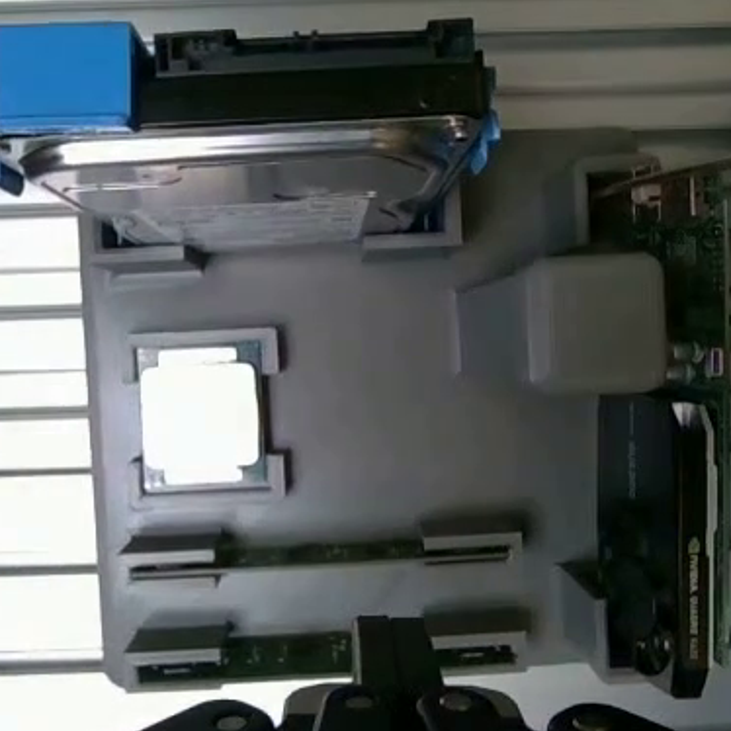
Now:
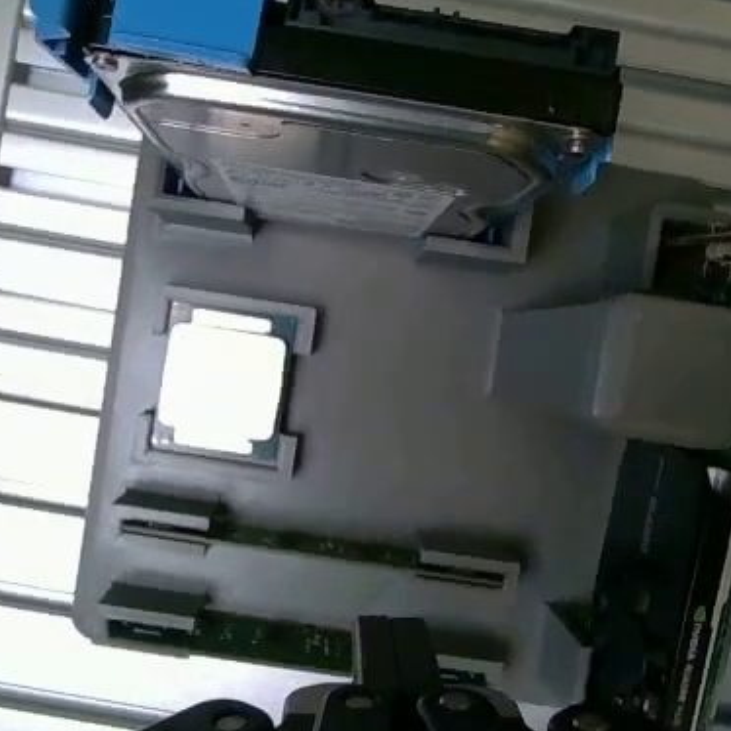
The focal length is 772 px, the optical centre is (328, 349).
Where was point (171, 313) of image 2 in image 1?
[138, 360]
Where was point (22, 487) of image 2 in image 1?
[32, 556]
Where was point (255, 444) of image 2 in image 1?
[244, 469]
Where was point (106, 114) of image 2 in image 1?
[18, 191]
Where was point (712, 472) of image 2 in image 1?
[678, 407]
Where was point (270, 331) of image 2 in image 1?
[236, 358]
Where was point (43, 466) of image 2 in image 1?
[49, 531]
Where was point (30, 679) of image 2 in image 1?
out of view
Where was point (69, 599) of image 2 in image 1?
[98, 654]
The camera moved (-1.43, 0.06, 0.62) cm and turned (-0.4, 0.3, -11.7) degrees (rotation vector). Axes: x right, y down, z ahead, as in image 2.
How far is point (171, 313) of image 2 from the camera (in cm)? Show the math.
Match in image 1: (138, 360)
Lens distortion: small
Corrected for the turn = (138, 360) rotated by (0.4, -0.3, 11.7) degrees = (136, 315)
Parallax in x = 136 - 171 = -35 px
Pixels from centre = 136 - 328 = -192 px
Depth = (focal length · move right - pixels from centre · move ahead) / parallax = (772 · (-1.43) - (-192) · 0.62) / (-35) = (-1103.96 - (-119.04)) / (-35) = -984.92 / (-35) = 28.1 cm
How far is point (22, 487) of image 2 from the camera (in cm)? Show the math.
Match in image 1: (32, 556)
Lens distortion: small
Corrected for the turn = (32, 556) rotated by (0.4, -0.3, 11.7) degrees = (-7, 486)
Parallax in x = -7 - 22 = -29 px
Pixels from centre = -7 - 328 = -335 px
Depth = (focal length · move right - pixels from centre · move ahead) / parallax = (772 · (-1.43) - (-335) · 0.62) / (-29) = (-1103.96 - (-207.7)) / (-29) = -896.26 / (-29) = 30.9 cm
